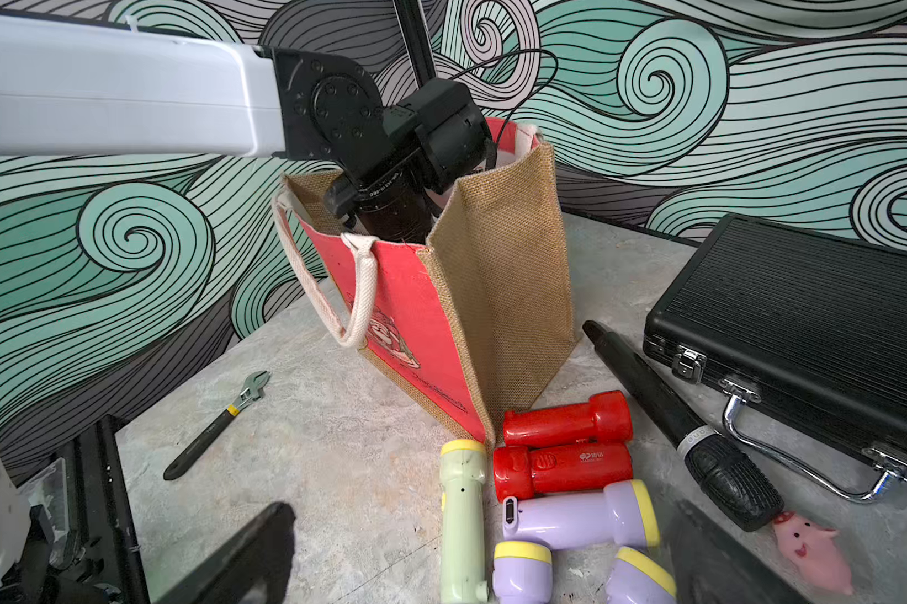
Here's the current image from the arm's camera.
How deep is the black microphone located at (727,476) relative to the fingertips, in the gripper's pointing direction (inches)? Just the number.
5.7
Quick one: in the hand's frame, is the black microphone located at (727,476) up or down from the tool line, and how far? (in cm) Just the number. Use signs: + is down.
15.1
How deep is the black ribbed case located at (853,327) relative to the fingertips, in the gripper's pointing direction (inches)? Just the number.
9.0
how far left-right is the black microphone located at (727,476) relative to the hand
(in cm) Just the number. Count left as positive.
-19.9
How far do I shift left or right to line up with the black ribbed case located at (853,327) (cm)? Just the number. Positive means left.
-33.6
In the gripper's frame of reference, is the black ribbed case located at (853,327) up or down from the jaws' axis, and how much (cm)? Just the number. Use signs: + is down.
7.1
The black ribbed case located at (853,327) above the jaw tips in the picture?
yes
